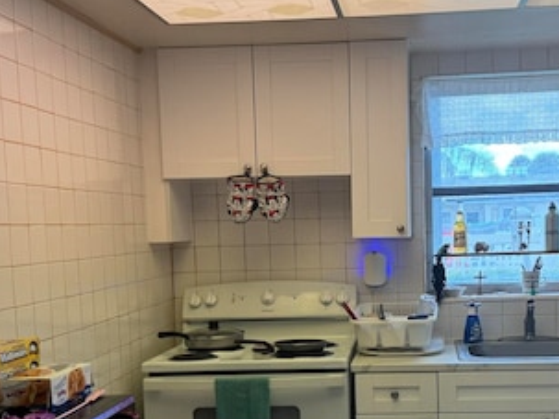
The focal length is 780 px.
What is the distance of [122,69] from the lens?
3.16 metres

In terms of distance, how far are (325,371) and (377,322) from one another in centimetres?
33

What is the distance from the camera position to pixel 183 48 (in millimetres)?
3305

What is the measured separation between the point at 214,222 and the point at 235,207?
1.21 ft

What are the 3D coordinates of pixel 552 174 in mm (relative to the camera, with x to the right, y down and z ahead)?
(1240, -160, 3487)

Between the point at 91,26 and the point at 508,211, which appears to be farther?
the point at 508,211

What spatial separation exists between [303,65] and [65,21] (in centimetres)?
96

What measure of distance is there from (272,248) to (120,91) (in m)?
0.94

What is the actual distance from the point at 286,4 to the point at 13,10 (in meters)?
0.85

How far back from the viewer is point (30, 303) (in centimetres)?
229

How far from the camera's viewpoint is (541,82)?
3.36 metres

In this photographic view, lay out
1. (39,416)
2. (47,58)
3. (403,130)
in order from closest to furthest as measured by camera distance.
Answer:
(39,416)
(47,58)
(403,130)

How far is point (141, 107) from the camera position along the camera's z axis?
131 inches

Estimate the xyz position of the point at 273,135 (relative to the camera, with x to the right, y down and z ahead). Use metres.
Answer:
(-0.02, -0.29, 3.24)

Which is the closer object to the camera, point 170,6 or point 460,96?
point 170,6

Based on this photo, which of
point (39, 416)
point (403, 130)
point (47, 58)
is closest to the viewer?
point (39, 416)

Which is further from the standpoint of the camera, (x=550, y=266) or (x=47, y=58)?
(x=550, y=266)

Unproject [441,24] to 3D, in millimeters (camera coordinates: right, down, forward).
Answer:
(606, -679, 2944)

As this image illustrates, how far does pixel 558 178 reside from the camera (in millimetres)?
3485

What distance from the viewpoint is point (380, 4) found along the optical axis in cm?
269

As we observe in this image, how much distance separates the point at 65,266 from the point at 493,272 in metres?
1.93

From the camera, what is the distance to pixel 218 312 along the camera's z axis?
3425 millimetres

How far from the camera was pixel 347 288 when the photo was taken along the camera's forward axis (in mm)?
3372
